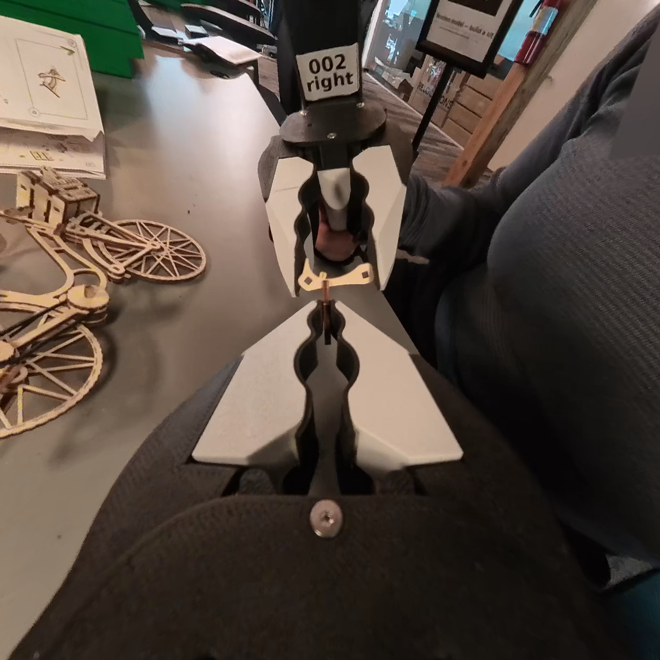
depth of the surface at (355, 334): 10.7 cm
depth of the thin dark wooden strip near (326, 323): 13.0 cm
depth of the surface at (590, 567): 24.1 cm
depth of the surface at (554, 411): 20.0 cm
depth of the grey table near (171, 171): 28.8 cm
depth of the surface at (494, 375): 24.6 cm
